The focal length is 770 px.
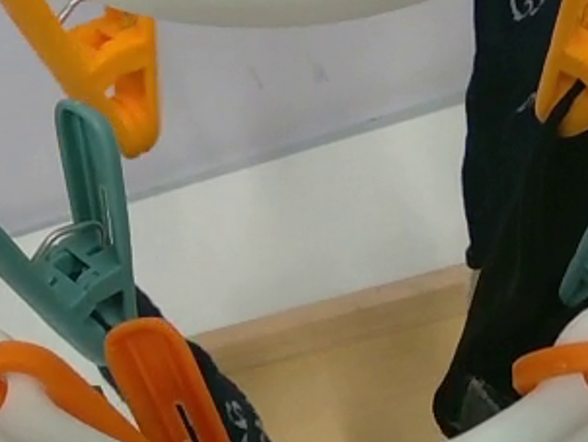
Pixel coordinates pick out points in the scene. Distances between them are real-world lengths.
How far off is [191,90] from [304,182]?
0.402 ft

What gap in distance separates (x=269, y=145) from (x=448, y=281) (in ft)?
0.799

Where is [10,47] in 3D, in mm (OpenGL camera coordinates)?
(-209, 127, -575)

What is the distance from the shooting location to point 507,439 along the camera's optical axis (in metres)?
0.086

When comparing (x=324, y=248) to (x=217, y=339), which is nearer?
(x=217, y=339)

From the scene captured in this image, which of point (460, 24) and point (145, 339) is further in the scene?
point (460, 24)

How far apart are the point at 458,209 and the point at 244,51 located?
212mm

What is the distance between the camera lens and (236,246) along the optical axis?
0.654m

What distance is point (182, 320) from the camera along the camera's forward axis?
627 millimetres

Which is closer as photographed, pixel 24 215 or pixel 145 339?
pixel 145 339

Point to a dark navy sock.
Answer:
(532, 162)

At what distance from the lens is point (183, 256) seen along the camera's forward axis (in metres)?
0.662

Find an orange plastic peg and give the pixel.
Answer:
(172,396)

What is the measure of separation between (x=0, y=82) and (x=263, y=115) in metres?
0.216

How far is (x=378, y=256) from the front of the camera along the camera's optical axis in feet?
2.018

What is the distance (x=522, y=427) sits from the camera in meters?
0.087

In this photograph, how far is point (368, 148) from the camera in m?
0.676

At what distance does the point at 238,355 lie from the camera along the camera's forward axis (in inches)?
22.11

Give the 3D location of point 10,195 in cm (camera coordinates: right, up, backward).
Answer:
(-25.9, 2.2, -70.0)
